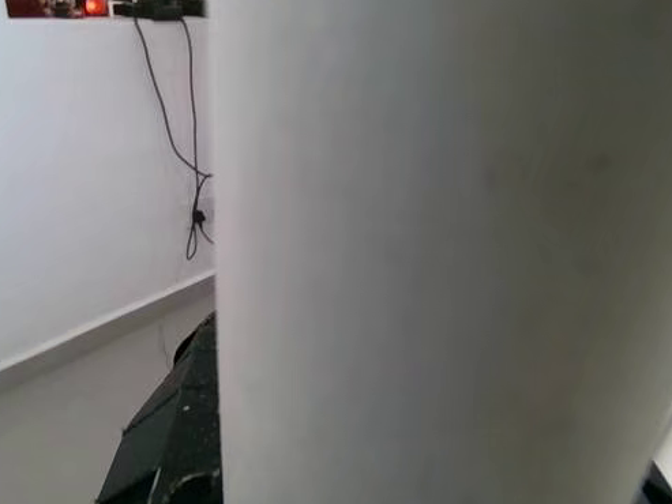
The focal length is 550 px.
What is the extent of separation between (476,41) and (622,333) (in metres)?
0.030

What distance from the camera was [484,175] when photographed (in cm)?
4.6

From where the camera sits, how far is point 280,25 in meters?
0.045

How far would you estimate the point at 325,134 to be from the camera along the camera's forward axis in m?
0.047

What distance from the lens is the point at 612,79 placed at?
0.043 metres

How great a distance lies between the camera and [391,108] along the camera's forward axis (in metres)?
0.046

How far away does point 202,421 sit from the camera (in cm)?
7.1

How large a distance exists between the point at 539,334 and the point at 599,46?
2.5cm

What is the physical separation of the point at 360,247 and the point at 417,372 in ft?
0.044

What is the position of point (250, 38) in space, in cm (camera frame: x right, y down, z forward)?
(-0.7, -1.8, 4.6)

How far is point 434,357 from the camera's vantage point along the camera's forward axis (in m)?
0.053

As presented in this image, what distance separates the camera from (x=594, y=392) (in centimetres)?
5.5

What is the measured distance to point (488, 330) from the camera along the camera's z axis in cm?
5.1

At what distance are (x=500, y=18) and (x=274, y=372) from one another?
1.50 inches

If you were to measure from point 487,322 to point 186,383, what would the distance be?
0.146ft

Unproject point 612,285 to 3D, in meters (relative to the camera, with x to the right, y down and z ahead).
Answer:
(0.025, 0.003, 0.050)

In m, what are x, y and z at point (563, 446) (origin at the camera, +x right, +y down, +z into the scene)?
(0.023, 0.020, 0.057)
